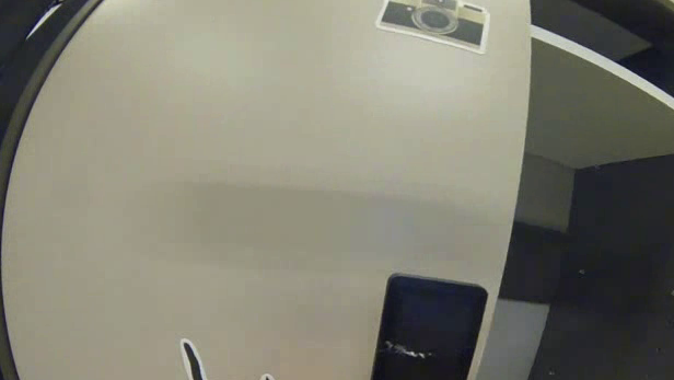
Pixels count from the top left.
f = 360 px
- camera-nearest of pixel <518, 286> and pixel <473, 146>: pixel <473, 146>
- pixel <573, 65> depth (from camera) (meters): 0.197
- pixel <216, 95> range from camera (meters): 0.141
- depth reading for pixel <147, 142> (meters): 0.139
